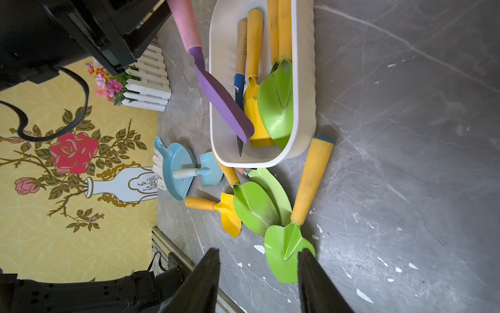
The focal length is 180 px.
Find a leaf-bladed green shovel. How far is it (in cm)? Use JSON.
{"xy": [285, 242], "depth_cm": 23.4}
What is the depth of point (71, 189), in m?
0.549
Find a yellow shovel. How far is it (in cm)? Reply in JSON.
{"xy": [231, 222], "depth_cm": 34.4}
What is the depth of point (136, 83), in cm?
49.8
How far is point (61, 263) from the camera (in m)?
0.543
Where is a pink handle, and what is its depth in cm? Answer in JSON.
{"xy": [188, 20], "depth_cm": 16.8}
